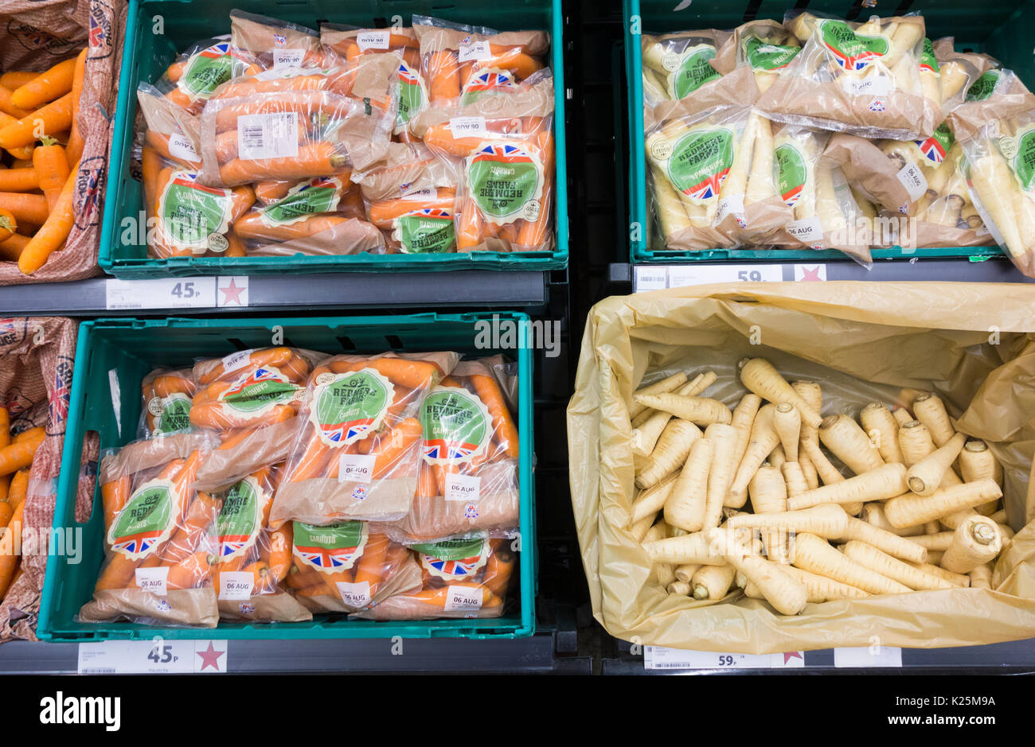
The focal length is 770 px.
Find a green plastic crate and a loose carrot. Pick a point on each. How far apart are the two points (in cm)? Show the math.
Green plastic crate: pixel (223, 337), depth ≈ 102.0 cm
Loose carrot: pixel (51, 230), depth ≈ 100.1 cm
Gap across the image ≈ 25.6 cm
Depth gap = 102.0 - 100.1 = 1.9 cm
Total distance = √(gap across the image² + depth gap²) = √(25.6² + 1.9²) = 25.7 cm
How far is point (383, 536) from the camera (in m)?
0.92
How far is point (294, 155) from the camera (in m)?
0.91
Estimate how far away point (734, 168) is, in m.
0.97
